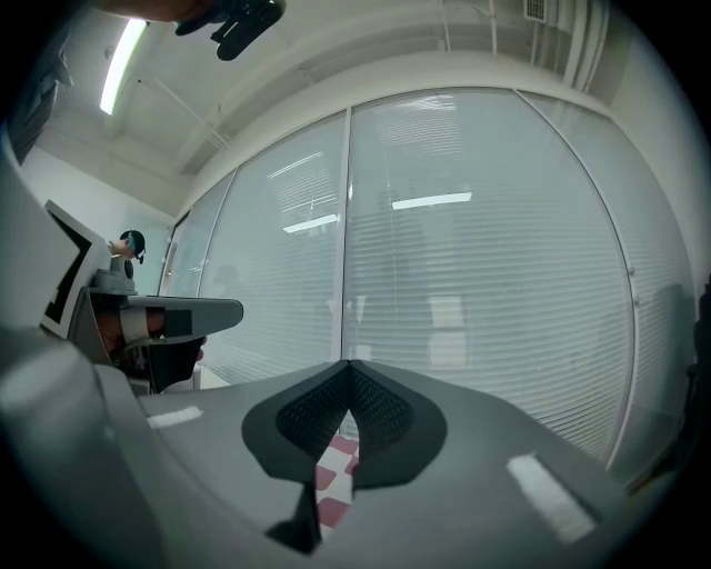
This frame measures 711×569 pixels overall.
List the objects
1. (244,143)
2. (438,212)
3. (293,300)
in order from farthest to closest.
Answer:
1. (244,143)
2. (293,300)
3. (438,212)

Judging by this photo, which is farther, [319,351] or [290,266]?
[290,266]

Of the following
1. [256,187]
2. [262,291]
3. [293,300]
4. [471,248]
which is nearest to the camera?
[471,248]

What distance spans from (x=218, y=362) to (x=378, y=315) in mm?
878

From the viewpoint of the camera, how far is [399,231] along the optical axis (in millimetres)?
498

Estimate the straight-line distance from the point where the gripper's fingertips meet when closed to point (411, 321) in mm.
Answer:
371

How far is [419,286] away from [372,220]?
26.4 centimetres

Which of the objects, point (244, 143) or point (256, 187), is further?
point (244, 143)

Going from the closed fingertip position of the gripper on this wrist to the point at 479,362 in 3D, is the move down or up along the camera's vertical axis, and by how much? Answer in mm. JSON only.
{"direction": "down", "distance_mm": 155}

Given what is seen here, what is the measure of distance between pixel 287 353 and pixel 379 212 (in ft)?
1.937

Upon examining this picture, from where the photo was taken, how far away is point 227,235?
874mm

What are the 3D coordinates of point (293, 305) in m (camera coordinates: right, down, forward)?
(-0.222, 0.084, 0.583)

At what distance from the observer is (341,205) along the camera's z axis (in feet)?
1.950

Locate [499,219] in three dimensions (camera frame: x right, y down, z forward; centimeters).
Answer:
(42.7, -18.5, 39.0)

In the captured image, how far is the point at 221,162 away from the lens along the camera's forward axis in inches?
55.60

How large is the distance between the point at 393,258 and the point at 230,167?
1802mm

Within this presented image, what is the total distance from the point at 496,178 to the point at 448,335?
0.535 meters

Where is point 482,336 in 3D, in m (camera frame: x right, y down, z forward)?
(0.328, 0.140, 0.360)

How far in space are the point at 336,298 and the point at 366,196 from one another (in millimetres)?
380

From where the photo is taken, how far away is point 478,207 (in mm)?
420

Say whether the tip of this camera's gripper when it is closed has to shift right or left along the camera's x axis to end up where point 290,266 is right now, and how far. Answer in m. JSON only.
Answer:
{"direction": "left", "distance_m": 0.244}

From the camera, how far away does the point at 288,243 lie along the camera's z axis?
2.144 ft

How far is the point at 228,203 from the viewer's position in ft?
3.229

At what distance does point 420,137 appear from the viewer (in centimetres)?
54.3

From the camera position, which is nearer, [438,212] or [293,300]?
[438,212]

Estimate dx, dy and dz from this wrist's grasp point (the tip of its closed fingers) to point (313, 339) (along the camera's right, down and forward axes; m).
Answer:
(-0.129, 0.137, 0.420)

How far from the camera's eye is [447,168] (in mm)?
479
